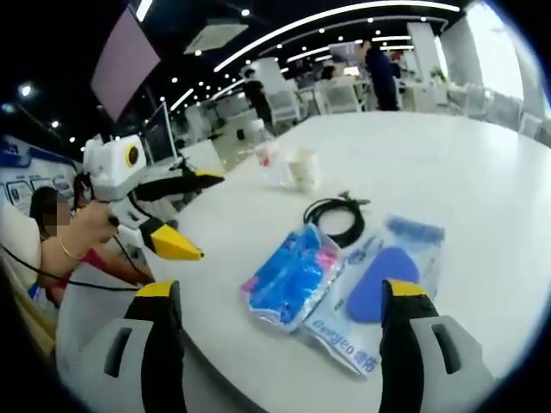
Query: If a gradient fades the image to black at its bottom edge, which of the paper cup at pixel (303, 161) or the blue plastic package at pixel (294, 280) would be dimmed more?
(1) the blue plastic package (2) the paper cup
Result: 1
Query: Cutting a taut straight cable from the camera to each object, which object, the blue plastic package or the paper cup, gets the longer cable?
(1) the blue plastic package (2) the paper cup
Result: 2
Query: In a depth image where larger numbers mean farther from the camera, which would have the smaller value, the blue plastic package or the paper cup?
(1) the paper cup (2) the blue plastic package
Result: 2
